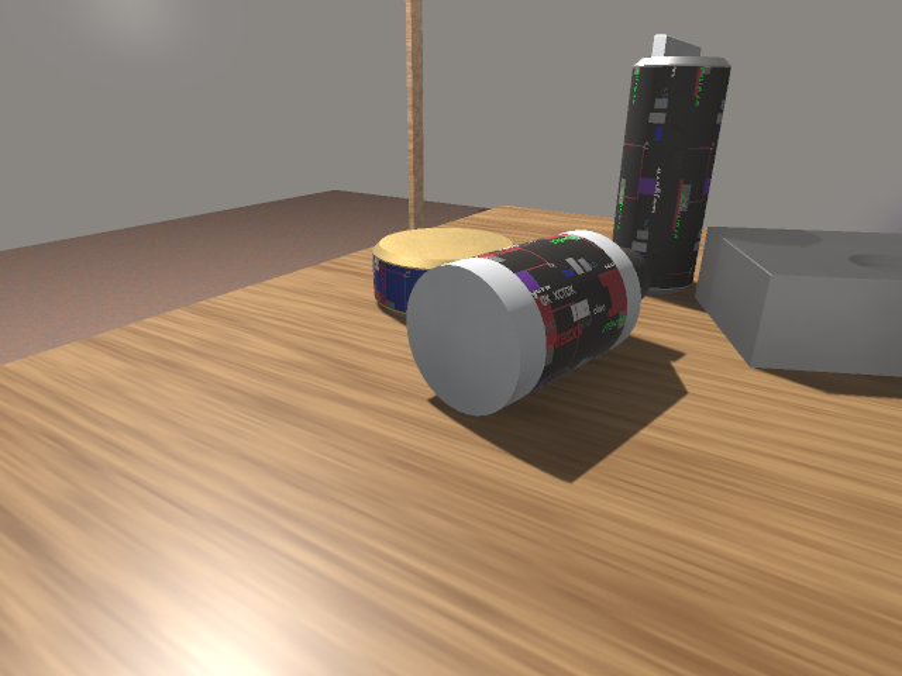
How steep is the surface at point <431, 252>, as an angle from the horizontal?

1 degree

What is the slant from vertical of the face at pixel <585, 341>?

7 degrees

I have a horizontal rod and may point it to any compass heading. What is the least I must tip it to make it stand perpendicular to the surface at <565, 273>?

50 degrees

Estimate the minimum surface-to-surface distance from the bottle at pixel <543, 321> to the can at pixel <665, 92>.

0.06 m

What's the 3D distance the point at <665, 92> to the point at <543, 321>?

0.19 m

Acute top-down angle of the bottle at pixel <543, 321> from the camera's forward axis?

44 degrees

